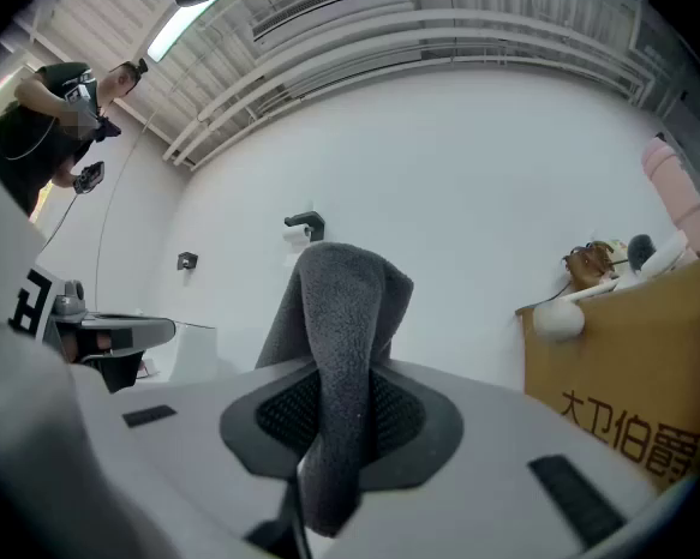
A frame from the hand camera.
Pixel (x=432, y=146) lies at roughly 721 mm from the camera.
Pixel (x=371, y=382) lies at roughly 90 mm from the camera.
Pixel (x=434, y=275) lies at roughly 601 mm from the camera.
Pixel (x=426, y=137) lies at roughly 746 mm from the camera.
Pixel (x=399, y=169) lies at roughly 750 mm from the camera.
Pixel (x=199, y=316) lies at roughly 980 mm from the camera.
